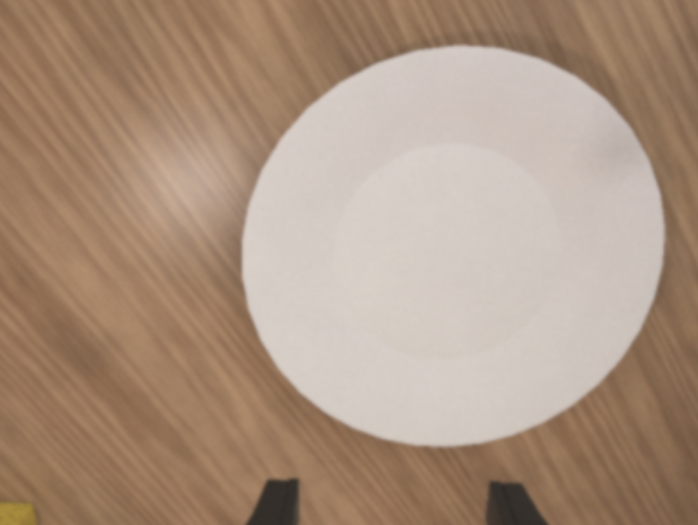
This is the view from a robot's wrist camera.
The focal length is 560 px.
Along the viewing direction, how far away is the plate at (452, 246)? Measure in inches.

About 12.6 inches.

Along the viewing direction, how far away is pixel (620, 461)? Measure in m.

Approximately 0.371 metres.

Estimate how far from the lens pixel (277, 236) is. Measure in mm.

Estimated at 305 millimetres.

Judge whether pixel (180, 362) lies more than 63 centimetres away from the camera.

Nope

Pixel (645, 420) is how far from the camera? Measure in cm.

Somewhere near 36.0 centimetres.

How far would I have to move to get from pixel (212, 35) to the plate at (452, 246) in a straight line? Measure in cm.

They're about 17.0 centimetres apart.

